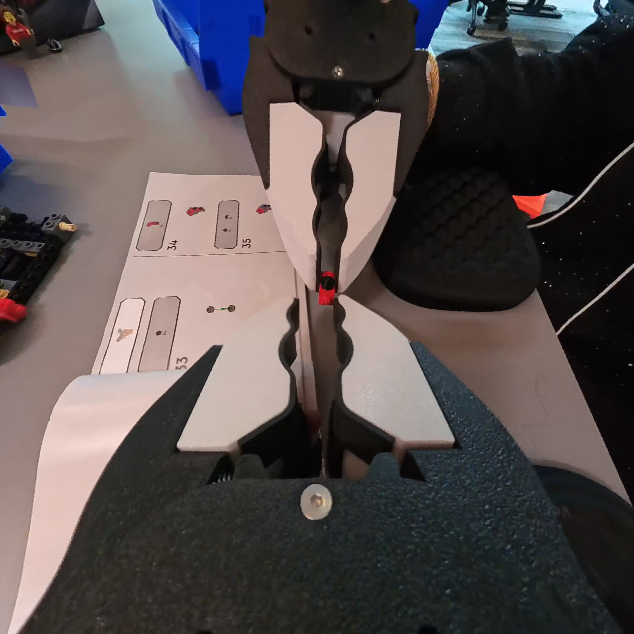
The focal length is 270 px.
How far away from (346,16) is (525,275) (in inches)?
7.31

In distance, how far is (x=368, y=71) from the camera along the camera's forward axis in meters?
0.13

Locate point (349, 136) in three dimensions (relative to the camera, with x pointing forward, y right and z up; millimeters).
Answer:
(132, 16, 90)

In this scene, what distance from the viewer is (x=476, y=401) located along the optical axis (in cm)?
7.3

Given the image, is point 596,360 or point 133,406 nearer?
point 133,406

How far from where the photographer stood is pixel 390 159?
0.436ft

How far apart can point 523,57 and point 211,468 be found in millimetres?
355

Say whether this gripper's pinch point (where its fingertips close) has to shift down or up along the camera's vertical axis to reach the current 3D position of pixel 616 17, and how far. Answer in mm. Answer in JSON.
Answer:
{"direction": "up", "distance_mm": 228}

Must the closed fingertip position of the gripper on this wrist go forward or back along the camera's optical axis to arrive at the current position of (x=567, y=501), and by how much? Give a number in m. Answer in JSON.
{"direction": "back", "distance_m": 0.021}

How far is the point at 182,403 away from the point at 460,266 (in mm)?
189

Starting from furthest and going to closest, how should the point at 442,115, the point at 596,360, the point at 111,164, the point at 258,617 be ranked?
1. the point at 111,164
2. the point at 442,115
3. the point at 596,360
4. the point at 258,617

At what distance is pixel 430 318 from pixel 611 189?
16.5 centimetres

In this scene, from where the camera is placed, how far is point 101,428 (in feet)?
0.43

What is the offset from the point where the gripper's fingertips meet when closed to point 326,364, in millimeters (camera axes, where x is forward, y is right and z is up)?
(23, 6, -39)

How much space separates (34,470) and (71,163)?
256 mm

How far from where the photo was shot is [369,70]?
0.13 meters

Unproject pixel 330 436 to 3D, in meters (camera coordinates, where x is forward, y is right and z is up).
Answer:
(0.147, 0.008, -0.066)

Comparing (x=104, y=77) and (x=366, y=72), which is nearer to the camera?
(x=366, y=72)

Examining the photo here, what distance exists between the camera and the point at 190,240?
20.6 centimetres

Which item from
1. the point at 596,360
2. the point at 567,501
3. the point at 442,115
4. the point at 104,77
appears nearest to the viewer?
the point at 567,501

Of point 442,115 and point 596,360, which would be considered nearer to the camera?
point 596,360

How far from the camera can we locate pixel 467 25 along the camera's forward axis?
2.42 m

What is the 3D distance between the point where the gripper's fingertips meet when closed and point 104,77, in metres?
0.41

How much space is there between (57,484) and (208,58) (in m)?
0.33

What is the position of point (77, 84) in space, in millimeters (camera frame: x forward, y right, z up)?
(307, -276, 268)

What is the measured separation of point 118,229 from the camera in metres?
0.21

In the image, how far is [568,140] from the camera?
9.13 inches
